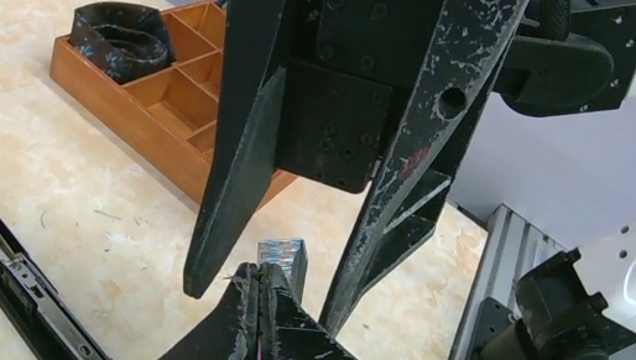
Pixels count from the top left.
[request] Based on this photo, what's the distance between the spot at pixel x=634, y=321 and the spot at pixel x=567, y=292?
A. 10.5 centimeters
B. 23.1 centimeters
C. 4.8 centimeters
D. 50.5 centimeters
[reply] C. 4.8 centimeters
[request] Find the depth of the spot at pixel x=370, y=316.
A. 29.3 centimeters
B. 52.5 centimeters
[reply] B. 52.5 centimeters
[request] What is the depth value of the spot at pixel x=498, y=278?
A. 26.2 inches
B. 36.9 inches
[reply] A. 26.2 inches
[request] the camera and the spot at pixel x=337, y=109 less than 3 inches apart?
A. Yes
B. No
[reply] B. No
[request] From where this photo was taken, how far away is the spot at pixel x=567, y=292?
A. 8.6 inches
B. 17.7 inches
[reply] B. 17.7 inches
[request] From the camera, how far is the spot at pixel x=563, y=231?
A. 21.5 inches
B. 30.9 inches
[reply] B. 30.9 inches
